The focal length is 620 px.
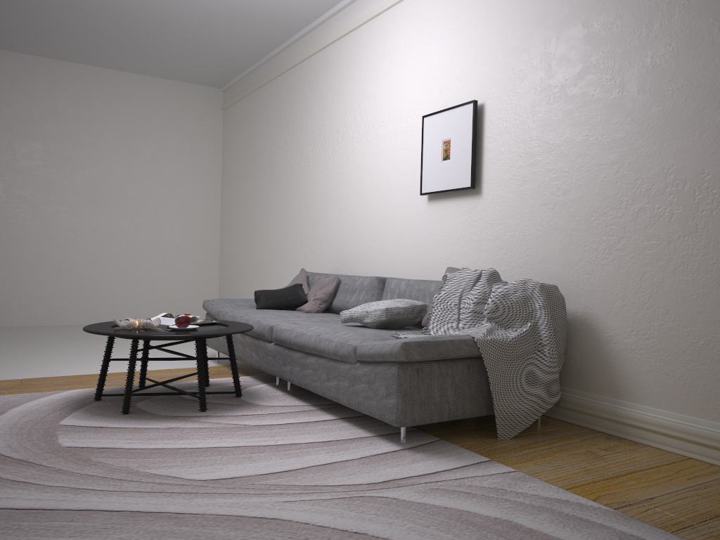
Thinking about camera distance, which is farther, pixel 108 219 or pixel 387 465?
pixel 108 219

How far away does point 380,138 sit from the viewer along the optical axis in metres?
5.13

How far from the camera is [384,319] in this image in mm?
3577

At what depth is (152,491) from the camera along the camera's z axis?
7.24 ft

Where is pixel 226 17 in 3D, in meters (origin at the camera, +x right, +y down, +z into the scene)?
(-1.55, -2.47, 6.08)

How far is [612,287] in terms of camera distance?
3.20m

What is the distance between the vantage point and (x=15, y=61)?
287 inches

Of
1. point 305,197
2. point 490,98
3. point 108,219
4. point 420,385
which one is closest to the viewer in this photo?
point 420,385

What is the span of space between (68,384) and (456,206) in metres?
2.81

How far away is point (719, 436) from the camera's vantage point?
268cm

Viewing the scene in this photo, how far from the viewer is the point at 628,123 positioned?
313 centimetres

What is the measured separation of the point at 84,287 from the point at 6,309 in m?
0.86

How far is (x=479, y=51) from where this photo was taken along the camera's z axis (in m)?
4.10

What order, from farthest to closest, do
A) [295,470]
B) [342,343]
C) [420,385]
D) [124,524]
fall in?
[342,343] → [420,385] → [295,470] → [124,524]

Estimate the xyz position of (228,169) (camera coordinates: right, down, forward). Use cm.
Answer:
(-211, -136, 840)

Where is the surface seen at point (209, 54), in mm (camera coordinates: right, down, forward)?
(-2019, -2492, 7179)

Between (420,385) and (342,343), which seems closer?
(420,385)

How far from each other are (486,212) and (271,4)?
319 cm

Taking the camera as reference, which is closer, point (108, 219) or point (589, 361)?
point (589, 361)

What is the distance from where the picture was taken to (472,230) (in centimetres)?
413

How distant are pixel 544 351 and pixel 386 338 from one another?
2.66 ft

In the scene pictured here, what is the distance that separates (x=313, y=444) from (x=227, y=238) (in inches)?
234

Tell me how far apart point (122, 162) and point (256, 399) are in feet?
17.7
